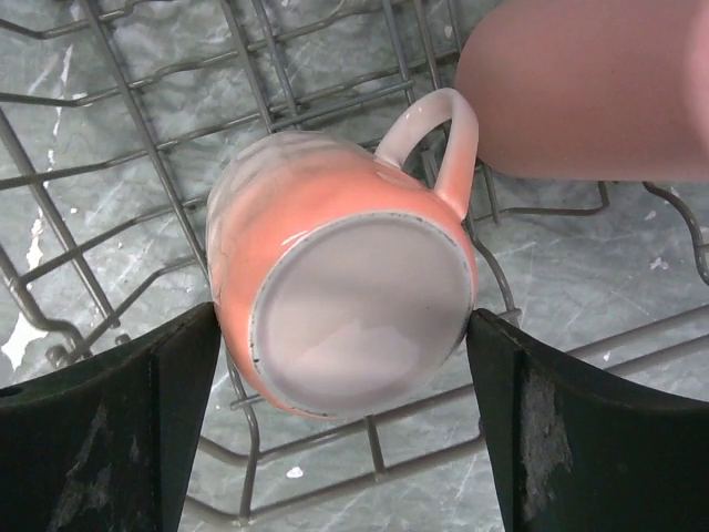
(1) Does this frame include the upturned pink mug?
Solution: yep
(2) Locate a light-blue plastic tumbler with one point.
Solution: light-blue plastic tumbler not found
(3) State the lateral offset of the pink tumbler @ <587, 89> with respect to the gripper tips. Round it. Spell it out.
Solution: right seven centimetres
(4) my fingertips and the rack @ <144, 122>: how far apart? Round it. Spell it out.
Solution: fourteen centimetres
